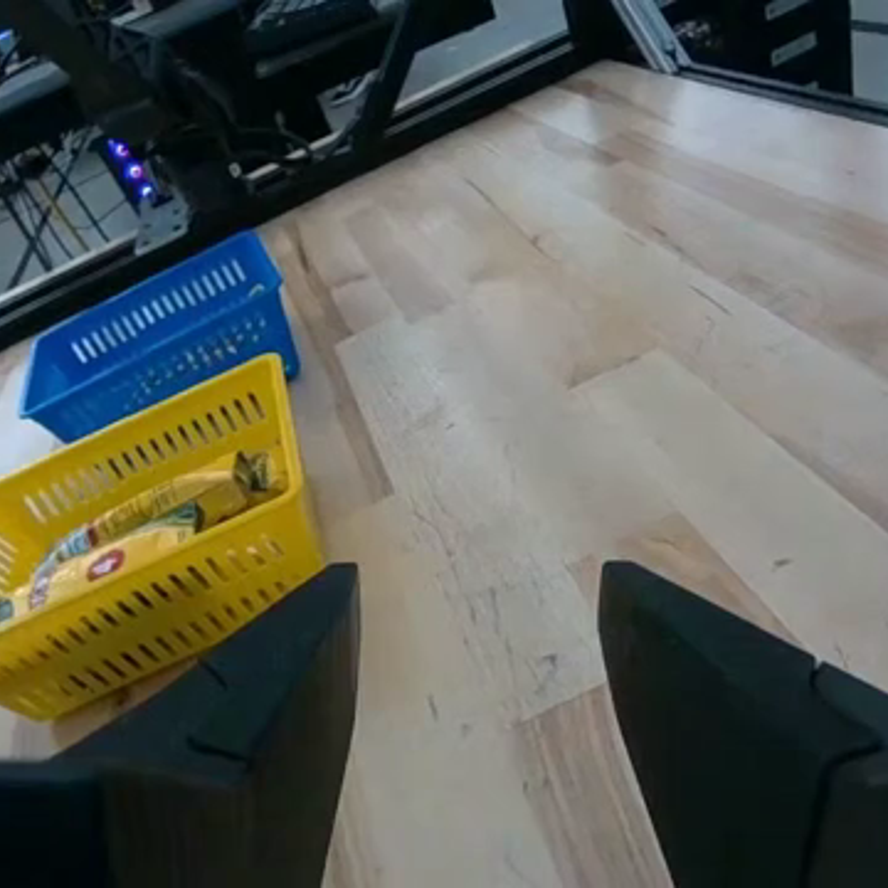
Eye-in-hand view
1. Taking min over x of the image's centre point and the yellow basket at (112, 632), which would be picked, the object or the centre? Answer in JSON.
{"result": "the object"}
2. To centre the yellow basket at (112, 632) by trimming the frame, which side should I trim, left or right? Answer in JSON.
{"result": "right"}
